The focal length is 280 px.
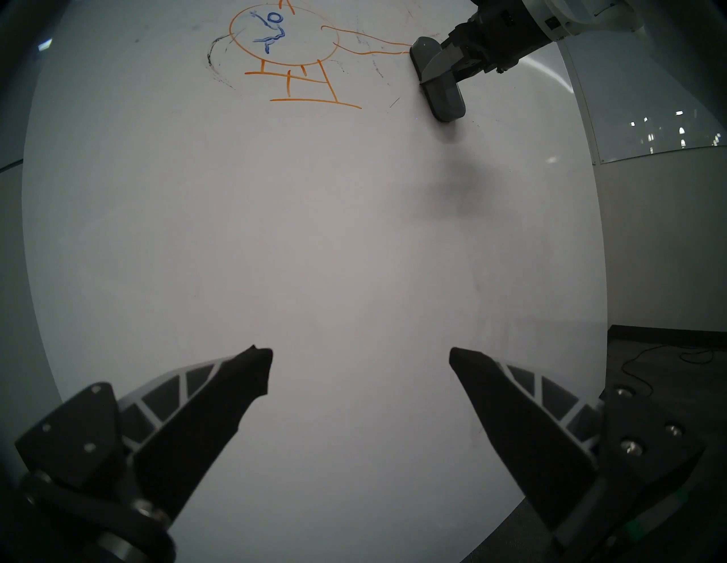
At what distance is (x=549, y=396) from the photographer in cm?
6.9

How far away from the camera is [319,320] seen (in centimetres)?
27.8

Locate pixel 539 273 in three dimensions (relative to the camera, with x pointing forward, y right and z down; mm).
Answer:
(514, 349, -12)

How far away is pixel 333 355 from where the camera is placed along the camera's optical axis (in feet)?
0.934

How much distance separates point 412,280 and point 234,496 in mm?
296

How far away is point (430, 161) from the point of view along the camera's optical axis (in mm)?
365

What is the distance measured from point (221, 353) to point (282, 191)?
159 millimetres

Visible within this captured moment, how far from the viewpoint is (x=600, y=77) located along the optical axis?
134.4 cm

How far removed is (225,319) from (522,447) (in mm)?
232

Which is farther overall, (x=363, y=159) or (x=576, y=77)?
(x=576, y=77)

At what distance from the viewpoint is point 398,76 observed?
340mm

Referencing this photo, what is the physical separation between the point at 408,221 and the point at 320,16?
275 millimetres

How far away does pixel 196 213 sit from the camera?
22.2 cm

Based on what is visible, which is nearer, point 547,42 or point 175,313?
point 175,313

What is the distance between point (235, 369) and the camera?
0.295 ft

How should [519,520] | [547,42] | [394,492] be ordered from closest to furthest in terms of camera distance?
[547,42] < [394,492] < [519,520]

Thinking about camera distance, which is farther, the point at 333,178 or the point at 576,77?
the point at 576,77

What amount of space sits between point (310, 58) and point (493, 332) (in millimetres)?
451

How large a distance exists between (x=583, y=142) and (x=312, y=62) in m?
0.850

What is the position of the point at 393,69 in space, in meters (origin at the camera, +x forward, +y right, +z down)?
(0.337, 0.042, -0.279)

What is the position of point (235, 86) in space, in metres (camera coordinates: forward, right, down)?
(0.237, -0.121, -0.185)

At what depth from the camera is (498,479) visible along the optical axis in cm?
43.9

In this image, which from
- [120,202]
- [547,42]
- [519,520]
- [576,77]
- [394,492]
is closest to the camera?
[120,202]
